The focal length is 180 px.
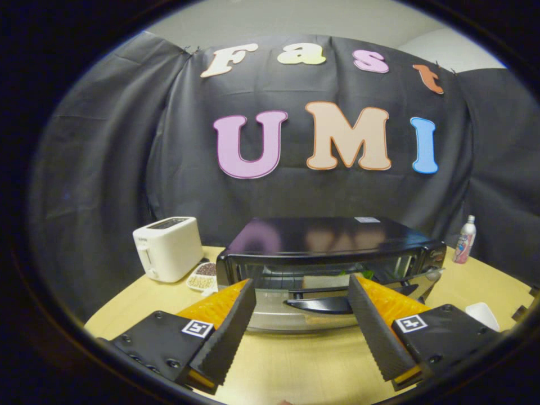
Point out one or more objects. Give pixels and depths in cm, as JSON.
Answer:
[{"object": "toaster oven", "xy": [327, 253], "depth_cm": 18.8}]

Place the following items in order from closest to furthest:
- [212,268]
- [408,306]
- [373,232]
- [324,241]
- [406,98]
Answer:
[408,306]
[324,241]
[373,232]
[212,268]
[406,98]

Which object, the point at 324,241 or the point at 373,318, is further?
the point at 324,241

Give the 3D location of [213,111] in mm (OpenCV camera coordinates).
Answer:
(-265, -449, 687)

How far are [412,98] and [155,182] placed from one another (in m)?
1.334

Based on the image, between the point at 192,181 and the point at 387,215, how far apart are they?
0.856 meters

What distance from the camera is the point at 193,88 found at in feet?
2.240

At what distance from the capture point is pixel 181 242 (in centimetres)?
44.9

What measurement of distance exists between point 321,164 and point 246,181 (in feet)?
0.977

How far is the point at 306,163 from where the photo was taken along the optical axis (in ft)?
2.216

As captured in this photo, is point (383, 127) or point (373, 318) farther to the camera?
point (383, 127)

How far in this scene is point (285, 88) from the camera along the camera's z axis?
2.083ft

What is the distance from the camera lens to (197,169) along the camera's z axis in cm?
73.0

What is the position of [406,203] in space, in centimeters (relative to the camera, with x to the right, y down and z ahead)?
(59.4, -0.2, 65.0)

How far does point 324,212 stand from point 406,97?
78.8 centimetres

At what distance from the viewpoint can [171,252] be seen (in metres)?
0.402

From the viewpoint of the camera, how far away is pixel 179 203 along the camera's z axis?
2.508ft

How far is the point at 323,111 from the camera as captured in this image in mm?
631
